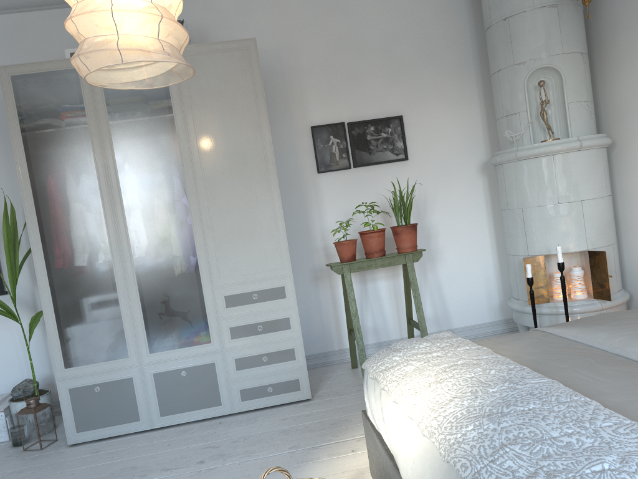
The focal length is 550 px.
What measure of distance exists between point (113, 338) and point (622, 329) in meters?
4.82

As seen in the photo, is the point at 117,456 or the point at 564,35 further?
the point at 564,35

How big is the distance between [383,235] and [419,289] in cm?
78

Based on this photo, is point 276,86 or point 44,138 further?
point 44,138

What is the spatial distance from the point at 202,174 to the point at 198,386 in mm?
1247

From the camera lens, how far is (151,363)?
322 cm

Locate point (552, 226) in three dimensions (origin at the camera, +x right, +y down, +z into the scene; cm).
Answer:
(149, -15, 353)

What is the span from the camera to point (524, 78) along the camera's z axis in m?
3.55

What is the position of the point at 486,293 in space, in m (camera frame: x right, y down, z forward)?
(1.29, 0.34, 4.25)

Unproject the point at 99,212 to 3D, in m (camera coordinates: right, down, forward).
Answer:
(-2.38, -0.40, 5.99)

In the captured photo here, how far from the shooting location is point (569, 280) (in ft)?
12.3

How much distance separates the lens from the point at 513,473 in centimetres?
105

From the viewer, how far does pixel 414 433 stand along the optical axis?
1.47m

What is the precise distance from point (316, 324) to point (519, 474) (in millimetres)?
3078

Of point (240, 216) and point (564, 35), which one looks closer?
point (240, 216)

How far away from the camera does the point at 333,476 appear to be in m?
2.36

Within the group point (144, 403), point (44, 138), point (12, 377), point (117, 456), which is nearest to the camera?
point (117, 456)

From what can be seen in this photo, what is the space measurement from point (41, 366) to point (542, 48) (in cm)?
396

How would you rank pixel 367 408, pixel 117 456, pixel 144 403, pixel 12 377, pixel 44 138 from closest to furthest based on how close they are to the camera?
pixel 367 408 → pixel 117 456 → pixel 144 403 → pixel 12 377 → pixel 44 138

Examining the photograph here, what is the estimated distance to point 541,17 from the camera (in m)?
3.46

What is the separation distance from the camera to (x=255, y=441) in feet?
9.38

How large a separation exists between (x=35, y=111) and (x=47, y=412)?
12.8ft

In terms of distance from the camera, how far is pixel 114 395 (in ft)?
10.5
